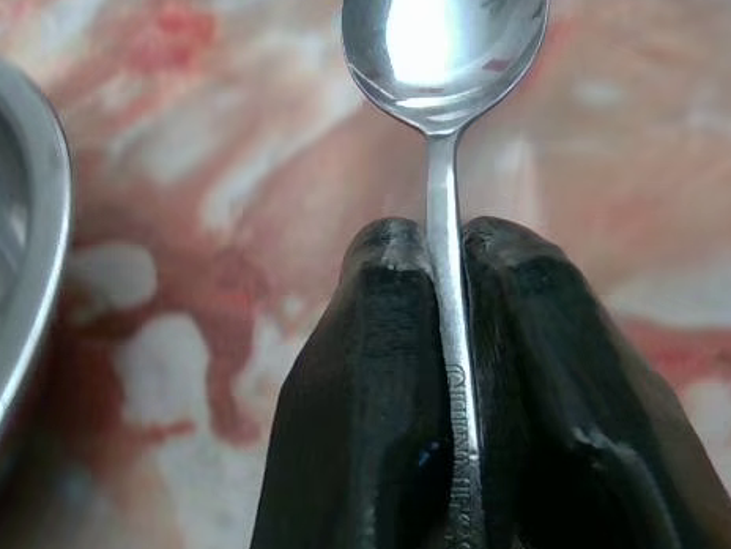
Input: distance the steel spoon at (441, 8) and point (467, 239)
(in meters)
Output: About 0.060 meters, straight-line.
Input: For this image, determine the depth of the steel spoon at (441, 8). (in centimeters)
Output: About 12.7 centimeters from the camera.
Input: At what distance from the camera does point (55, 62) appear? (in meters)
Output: About 0.220 meters.
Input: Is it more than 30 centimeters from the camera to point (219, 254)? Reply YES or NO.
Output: NO.
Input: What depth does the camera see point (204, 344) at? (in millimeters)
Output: Point (204, 344) sits about 137 millimeters away.
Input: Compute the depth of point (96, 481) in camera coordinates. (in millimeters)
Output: Depth: 119 millimeters.
